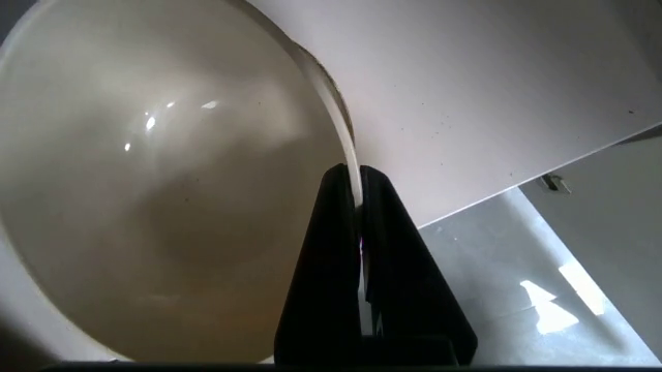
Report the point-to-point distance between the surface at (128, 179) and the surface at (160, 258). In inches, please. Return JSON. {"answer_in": 1.8}
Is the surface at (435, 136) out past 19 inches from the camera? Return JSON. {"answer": false}
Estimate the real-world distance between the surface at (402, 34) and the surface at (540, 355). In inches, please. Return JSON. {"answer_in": 24.0}
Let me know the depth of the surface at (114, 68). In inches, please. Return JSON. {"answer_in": 6.2}
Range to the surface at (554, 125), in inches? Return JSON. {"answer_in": 7.1}
